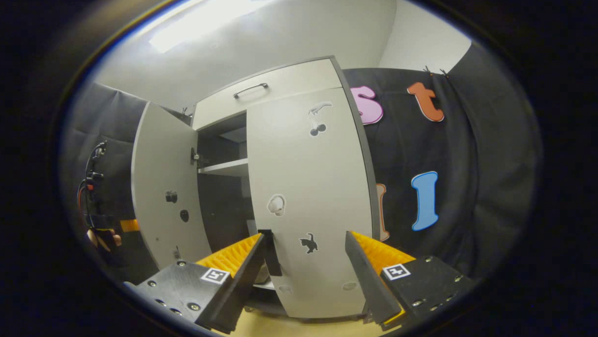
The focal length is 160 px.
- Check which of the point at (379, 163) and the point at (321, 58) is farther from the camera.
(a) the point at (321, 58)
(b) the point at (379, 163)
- b
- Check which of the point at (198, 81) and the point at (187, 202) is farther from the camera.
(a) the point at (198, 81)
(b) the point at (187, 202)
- a
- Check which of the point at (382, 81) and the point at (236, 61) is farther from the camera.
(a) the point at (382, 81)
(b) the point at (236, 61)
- b
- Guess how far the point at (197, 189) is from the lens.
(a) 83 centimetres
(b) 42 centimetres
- b
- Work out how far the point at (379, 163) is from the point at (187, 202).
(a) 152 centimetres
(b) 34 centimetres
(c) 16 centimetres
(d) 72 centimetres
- d
